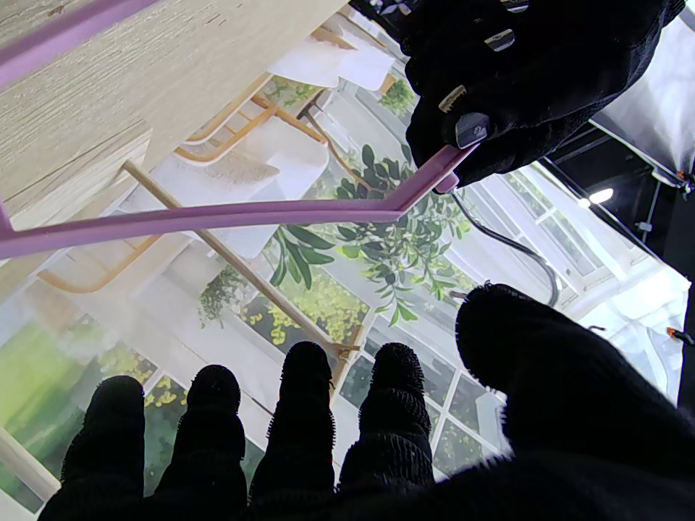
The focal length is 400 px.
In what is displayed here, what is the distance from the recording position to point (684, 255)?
301.5 cm

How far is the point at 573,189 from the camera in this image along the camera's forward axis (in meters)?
1.06

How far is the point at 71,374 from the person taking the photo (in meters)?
0.48

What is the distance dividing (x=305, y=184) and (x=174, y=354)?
0.39 meters

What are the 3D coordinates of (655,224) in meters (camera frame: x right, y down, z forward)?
(2.379, -0.280, 3.419)

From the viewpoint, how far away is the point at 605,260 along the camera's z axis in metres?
1.07

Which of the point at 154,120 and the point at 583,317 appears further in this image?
the point at 583,317

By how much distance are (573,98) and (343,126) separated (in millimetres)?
687

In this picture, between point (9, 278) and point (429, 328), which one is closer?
point (9, 278)

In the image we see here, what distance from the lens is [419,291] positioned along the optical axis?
79.0 cm

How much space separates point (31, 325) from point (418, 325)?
61.7cm

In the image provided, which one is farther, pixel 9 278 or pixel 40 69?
pixel 9 278

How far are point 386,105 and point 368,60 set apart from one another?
10.7 centimetres

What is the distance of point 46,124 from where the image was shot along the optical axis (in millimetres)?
275

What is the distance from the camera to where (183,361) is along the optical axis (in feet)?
1.80

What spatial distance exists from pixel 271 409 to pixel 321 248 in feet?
0.98

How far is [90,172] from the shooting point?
369 mm

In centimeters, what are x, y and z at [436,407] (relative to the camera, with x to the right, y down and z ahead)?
(14.8, 24.8, 69.3)

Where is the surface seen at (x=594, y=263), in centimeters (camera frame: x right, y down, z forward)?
(59.6, 0.6, 105.3)

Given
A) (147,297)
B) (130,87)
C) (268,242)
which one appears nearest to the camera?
(130,87)

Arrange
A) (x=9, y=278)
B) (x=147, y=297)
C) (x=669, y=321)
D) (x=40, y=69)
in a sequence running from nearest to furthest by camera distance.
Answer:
1. (x=40, y=69)
2. (x=9, y=278)
3. (x=147, y=297)
4. (x=669, y=321)

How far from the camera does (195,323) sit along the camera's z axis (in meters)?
0.58

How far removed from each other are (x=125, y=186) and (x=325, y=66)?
506 mm
